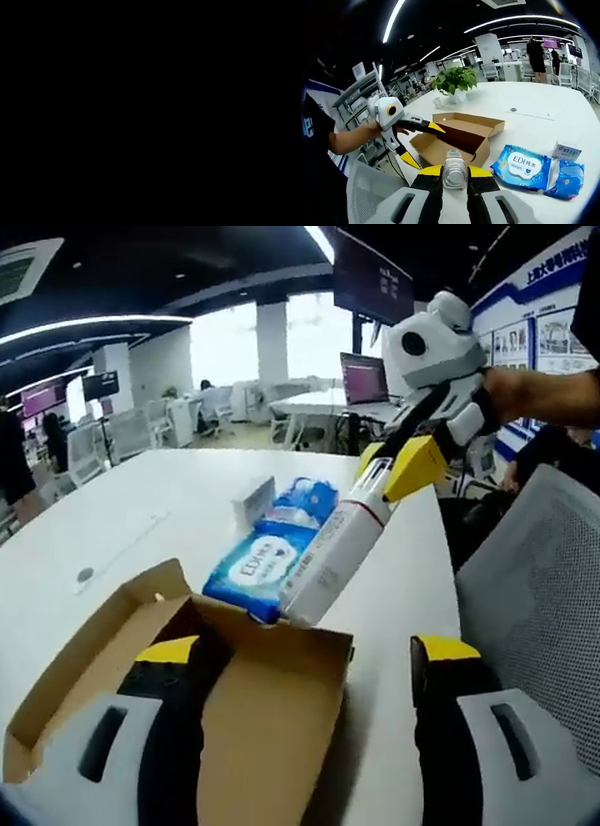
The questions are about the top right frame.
Relative to the camera, the green plant at pixel (454,80) sits at a depth of 0.68 m.
Going straight from the green plant at pixel (454,80) to pixel (474,65) covers 5.47 m.
Looking through the camera, pixel (477,165) is about 0.26 m away.
